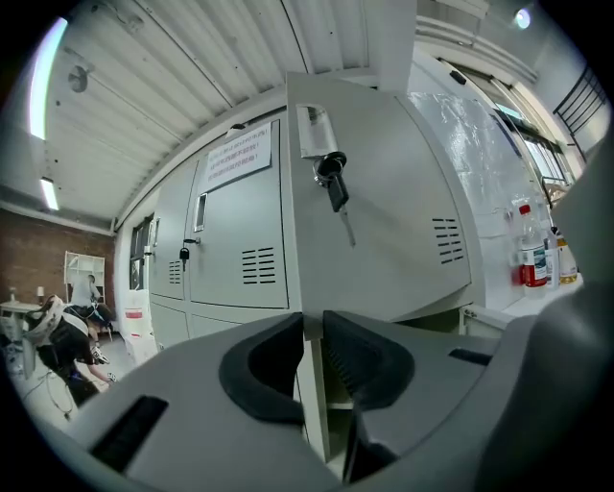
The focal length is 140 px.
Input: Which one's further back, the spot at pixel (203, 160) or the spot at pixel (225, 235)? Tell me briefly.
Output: That's the spot at pixel (203, 160).
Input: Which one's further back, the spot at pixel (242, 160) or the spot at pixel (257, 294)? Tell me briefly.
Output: That's the spot at pixel (242, 160).
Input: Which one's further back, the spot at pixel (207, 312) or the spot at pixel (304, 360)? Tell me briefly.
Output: That's the spot at pixel (207, 312).
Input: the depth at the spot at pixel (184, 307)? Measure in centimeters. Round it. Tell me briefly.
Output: 28 cm, roughly.
